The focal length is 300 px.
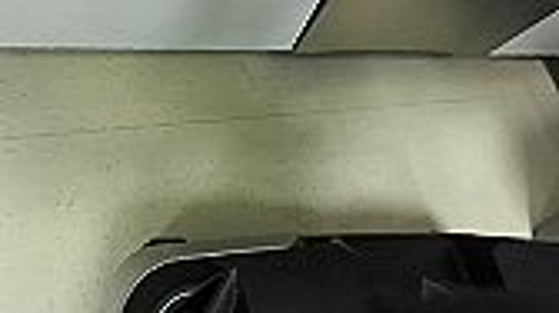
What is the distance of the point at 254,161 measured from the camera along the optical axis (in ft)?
2.041

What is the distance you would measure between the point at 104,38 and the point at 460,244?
1.991 feet

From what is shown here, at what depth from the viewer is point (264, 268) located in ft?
0.915

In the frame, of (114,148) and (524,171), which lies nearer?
(114,148)

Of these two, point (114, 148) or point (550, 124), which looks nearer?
point (114, 148)

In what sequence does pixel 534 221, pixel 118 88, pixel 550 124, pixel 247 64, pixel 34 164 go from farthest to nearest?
1. pixel 550 124
2. pixel 534 221
3. pixel 247 64
4. pixel 118 88
5. pixel 34 164

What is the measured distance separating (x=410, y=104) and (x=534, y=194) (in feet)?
1.538

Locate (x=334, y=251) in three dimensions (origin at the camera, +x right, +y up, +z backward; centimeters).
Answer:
(5.6, -9.7, -30.7)

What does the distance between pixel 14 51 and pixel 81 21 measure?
0.687 feet

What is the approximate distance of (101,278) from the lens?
474 millimetres

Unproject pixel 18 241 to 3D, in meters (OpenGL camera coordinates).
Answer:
(-0.395, -0.129, -0.458)

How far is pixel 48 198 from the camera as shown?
486 millimetres

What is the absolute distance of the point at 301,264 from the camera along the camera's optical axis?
0.291m

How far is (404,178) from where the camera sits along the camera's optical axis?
2.449 ft

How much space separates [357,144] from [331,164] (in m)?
0.096

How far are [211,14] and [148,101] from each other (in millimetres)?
217

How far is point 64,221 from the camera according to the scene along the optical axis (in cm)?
48.3

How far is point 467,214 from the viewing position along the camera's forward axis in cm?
78.1

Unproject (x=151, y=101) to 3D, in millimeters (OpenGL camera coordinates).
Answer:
(-248, 107, -588)

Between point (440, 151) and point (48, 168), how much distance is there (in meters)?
0.882

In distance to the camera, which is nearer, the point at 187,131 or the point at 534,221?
the point at 187,131

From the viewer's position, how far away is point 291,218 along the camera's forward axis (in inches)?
23.97

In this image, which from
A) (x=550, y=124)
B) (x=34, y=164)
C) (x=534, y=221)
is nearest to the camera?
(x=34, y=164)
